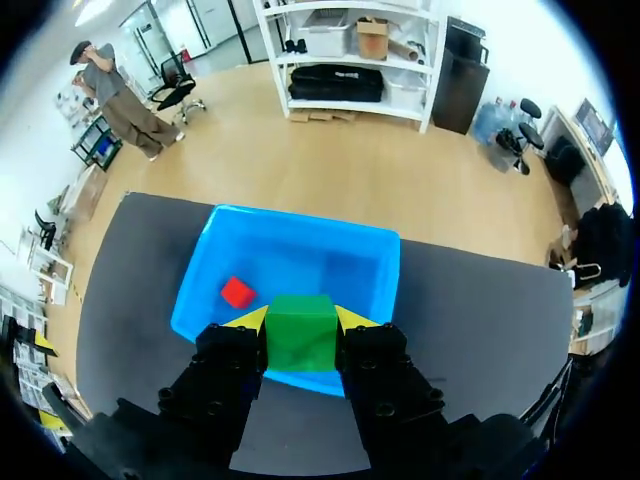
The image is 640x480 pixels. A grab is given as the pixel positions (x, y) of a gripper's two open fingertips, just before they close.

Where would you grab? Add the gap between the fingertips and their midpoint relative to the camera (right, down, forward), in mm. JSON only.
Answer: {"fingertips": [[229, 315], [257, 274]], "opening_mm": 67, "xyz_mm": [-86, 81, 259]}

